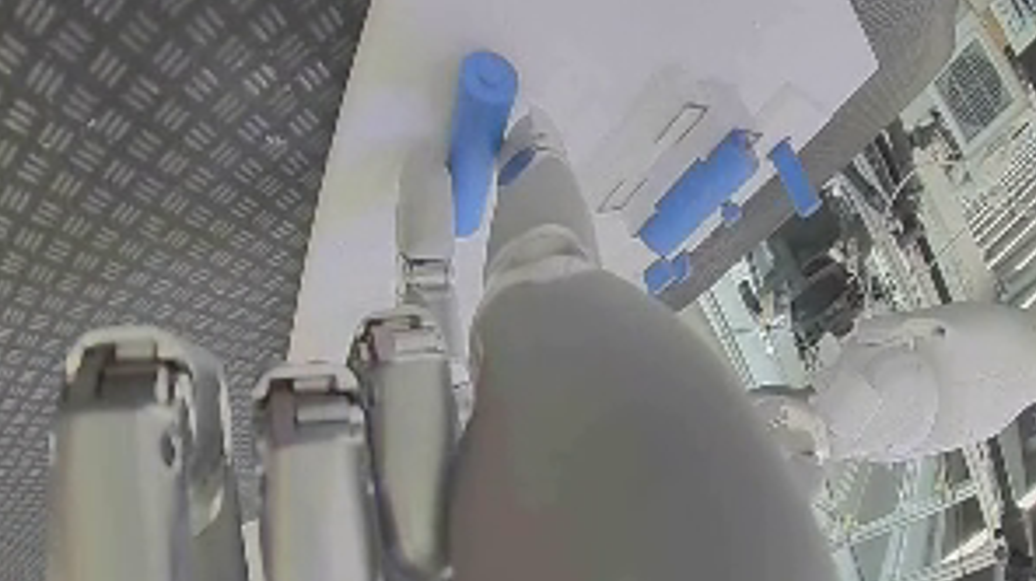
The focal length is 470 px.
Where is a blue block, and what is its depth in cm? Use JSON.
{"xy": [701, 190], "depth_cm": 19.5}
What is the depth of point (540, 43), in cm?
12.1
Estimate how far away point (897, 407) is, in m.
0.320
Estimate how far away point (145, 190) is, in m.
0.089
